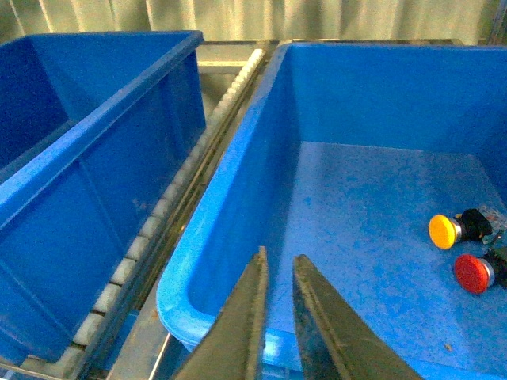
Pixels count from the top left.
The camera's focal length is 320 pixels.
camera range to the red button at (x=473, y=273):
31.4cm.
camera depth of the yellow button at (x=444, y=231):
35.8cm.
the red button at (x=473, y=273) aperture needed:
3.1cm.
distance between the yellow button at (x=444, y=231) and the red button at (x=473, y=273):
5.8cm.
